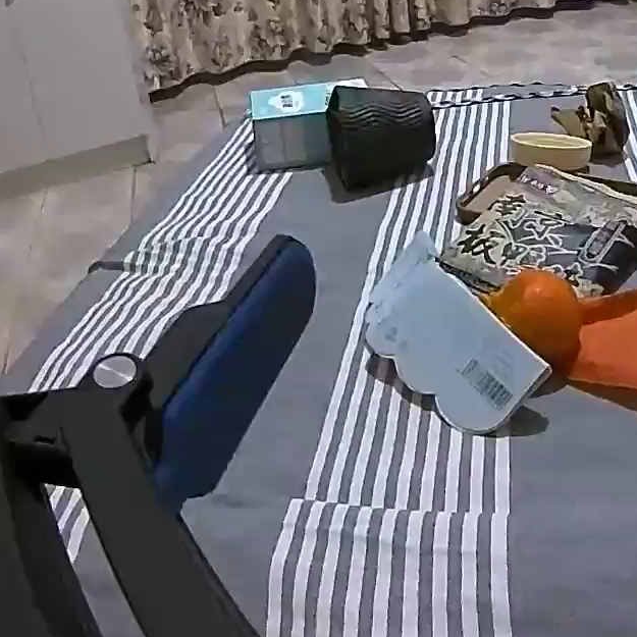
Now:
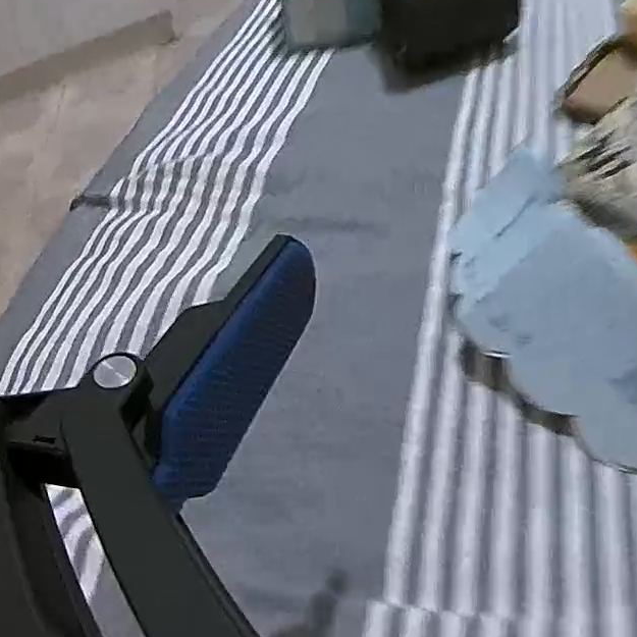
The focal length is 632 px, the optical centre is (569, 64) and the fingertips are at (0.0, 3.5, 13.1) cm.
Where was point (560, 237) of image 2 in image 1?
[430, 283]
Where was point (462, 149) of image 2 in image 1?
[384, 240]
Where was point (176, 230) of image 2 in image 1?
[176, 286]
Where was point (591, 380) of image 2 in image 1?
[444, 370]
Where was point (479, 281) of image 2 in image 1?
[380, 314]
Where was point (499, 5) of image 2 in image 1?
[419, 138]
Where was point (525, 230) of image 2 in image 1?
[411, 281]
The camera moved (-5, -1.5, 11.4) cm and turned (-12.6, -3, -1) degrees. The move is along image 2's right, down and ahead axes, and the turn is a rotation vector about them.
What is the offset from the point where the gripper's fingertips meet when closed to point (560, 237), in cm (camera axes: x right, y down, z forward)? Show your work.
In image 1: (430, 283)
Lens distortion: too large to triangulate
Estimated depth ≈ 18.8 cm
Right of the camera ≈ -0.3 cm
Down from the camera ≈ 5.3 cm
From the fingertips = (right, down, depth) - fingertips = (-0.3, 5.3, 18.8) - (0.0, 3.5, 13.1) = (-0.3, 1.8, 5.7) cm
Is that point where the fingertips would close? no
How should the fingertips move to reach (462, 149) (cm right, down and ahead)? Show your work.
In image 1: (384, 240)
Lens distortion: too large to triangulate
Estimated depth ≈ 29.4 cm
Right of the camera = (x - centre x) × depth / focal length = (462 - 569) × 29.4 / 632 = -5.0 cm
Down from the camera = (y - centre y) × depth / focal length = (149 - 64) × 29.4 / 632 = 4.0 cm
From the fingertips = (right, down, depth) - fingertips = (-5.0, 4.0, 29.4) - (0.0, 3.5, 13.1) = (-5.0, 0.5, 16.3) cm
Is that point where the fingertips would close? no
